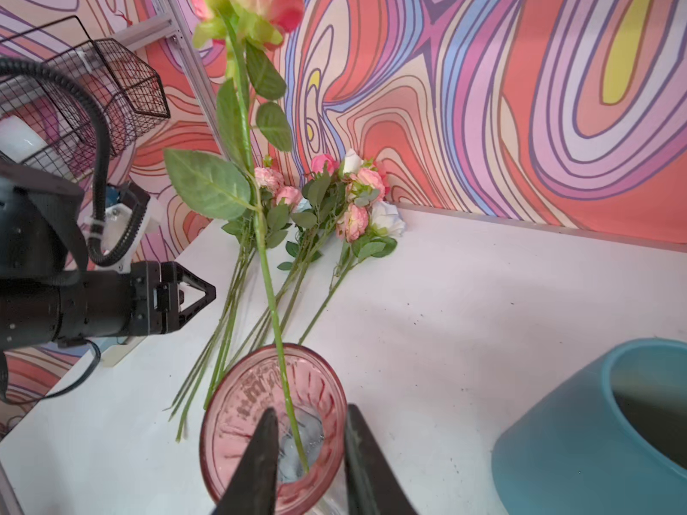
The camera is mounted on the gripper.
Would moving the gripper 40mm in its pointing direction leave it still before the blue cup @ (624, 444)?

no

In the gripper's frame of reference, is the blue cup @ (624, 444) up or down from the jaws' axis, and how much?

51mm down

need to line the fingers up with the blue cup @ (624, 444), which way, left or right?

right

